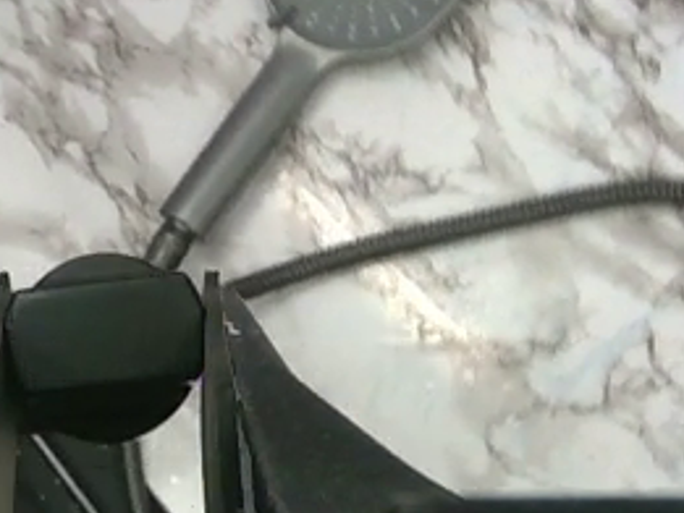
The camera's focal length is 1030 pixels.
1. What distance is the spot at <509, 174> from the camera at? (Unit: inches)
22.8 inches
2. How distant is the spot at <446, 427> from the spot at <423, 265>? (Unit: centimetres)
8.6 centimetres
